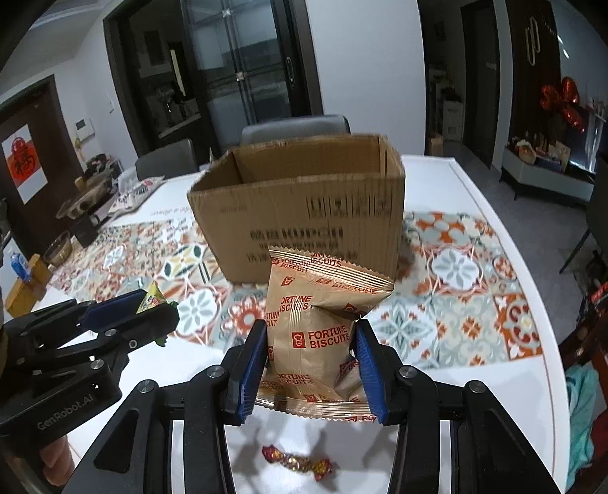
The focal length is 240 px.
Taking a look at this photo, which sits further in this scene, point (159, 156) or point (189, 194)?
point (159, 156)

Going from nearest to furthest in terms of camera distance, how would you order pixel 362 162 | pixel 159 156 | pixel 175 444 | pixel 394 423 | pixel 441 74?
pixel 394 423 < pixel 175 444 < pixel 362 162 < pixel 159 156 < pixel 441 74

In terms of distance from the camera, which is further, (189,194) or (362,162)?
(362,162)

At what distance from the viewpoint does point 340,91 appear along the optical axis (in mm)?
1153

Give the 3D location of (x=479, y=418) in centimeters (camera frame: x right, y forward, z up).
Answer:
(5.3, 4.5, -5.1)

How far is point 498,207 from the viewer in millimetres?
1516

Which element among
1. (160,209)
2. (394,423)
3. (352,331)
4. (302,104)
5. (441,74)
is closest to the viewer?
(394,423)

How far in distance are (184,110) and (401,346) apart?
360.6 centimetres

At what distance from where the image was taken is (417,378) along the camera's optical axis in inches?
2.65

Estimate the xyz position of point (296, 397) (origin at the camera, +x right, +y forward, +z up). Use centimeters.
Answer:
(-0.4, 10.1, -7.2)

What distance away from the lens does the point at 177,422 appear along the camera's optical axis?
0.194 meters

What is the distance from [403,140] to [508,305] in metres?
1.293

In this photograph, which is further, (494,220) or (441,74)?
(441,74)

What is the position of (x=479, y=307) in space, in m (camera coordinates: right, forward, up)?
(0.222, 0.243, -0.074)

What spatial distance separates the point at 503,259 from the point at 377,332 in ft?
0.810

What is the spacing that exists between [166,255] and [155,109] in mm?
2821

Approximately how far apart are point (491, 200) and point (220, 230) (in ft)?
7.176

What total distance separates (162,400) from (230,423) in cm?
2.5

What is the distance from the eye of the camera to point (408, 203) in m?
0.431

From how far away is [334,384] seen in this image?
0.312ft

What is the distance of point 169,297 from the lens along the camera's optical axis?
0.347 meters

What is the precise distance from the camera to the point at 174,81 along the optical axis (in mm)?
2329

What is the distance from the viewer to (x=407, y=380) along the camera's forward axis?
67 millimetres
